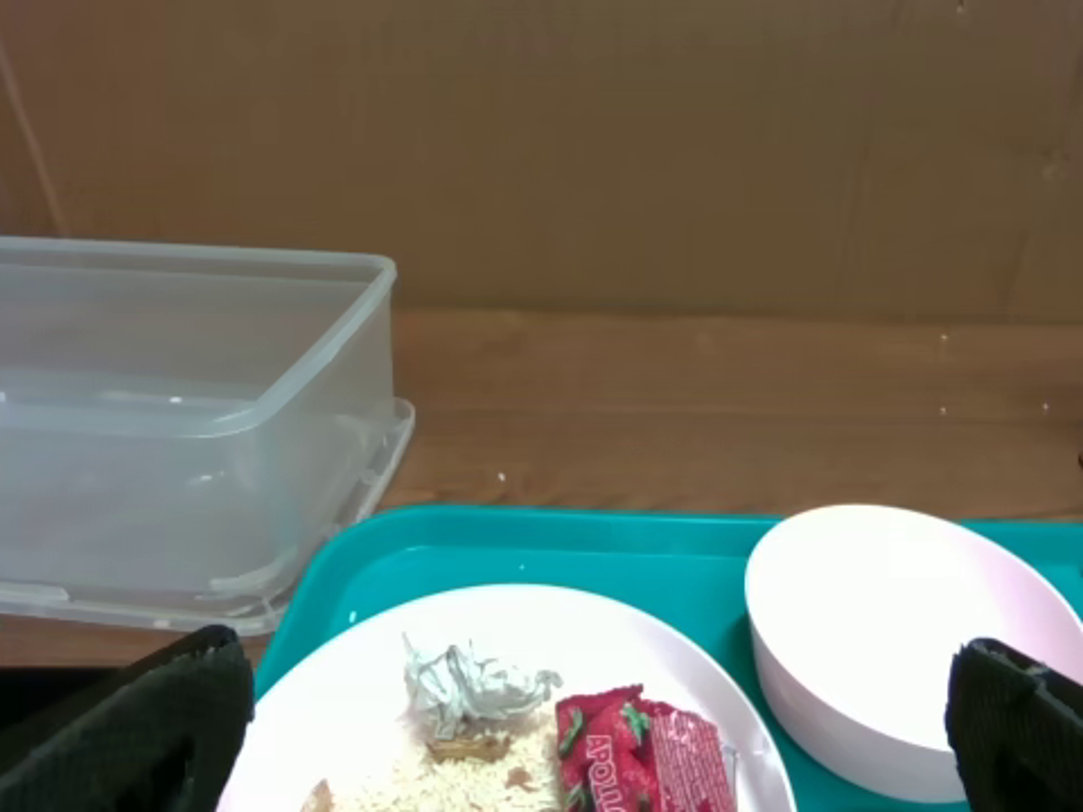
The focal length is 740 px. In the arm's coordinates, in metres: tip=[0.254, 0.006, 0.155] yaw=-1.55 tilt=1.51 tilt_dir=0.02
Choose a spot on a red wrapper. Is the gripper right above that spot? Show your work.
Red wrapper: at (646, 752)
Going straight down, the gripper lands: below the picture
Offset right in the picture ≈ 0.019 m
Offset up in the picture ≈ 0.076 m
Picture right, in the arm's axes = (cos(yaw), sin(yaw)) = (cos(-1.55), sin(-1.55)) = (0.021, -1.000)
Picture up, in the arm's axes = (-sin(yaw), cos(yaw)) = (1.000, 0.021)
Move = offset right × picture right + offset up × picture up = 0.019 × (0.021, -1.000) + 0.076 × (1.000, 0.021) = (0.076, -0.017) m
New position = tip + move = (0.254, 0.006) + (0.076, -0.017) = (0.330, -0.011) m
Length of the move = √(0.076² + (-0.017)²) = 0.078 m
Lined up (within 0.02 m)? 0.078 ≥ 0.02, so no
